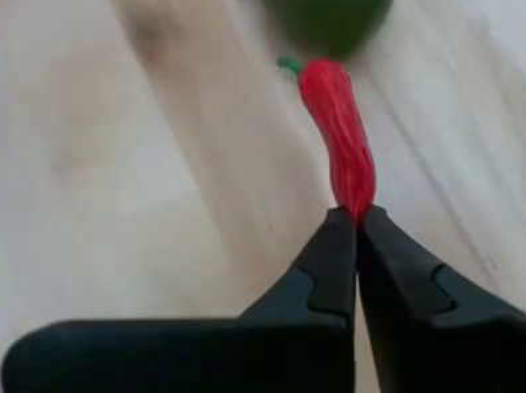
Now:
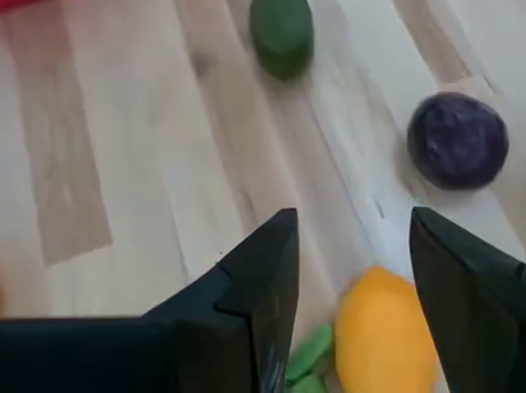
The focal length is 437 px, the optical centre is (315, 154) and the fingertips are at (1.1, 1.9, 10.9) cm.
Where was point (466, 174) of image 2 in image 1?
out of view
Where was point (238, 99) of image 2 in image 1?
[237, 103]
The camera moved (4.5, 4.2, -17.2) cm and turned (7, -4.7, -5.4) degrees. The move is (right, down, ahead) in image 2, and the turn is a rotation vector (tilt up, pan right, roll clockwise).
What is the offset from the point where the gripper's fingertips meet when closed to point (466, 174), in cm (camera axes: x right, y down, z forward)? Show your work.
Match in image 1: out of view, so can't triangulate
Depth by eye ≈ 27.0 cm
Right of the camera = (x - centre x) × depth / focal length = (466 - 315) × 27.0 / 437 = 9.3 cm
Down from the camera = (y - centre y) × depth / focal length = (174 - 154) × 27.0 / 437 = 1.2 cm
Offset = (right, down, depth) - fingertips = (9.3, 1.2, 27.0) - (1.1, 1.9, 10.9) = (8.2, -0.7, 16.1) cm
Is that point where the fingertips would close? no
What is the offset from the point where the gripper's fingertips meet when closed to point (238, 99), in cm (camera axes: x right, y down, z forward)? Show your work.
Match in image 1: (237, 103)
Lens distortion: small
Without the rotation = (237, 103) rotated by (-7, 4.7, 5.4) degrees = (277, 152)
Disparity in y = 152 - 99 = 53 px
Pixels from centre = 152 - 154 = -2 px
Depth = (focal length × move down - pixels from centre × move ahead) / disparity = (437 × 4.2 - (-2) × (-17.2)) / 53 = (1835.4 - 34.4) / 53 = 1801 / 53 = 34.0 cm
Right of the camera = (x - centre x) × depth / focal length = (238 - 315) × 34.0 / 437 = -6.0 cm
Down from the camera = (y - centre y) × depth / focal length = (99 - 154) × 34.0 / 437 = -4.3 cm
Offset = (right, down, depth) - fingertips = (-6.0, -4.3, 34.0) - (1.1, 1.9, 10.9) = (-7.1, -6.2, 23.1) cm
Is that point where the fingertips would close? no
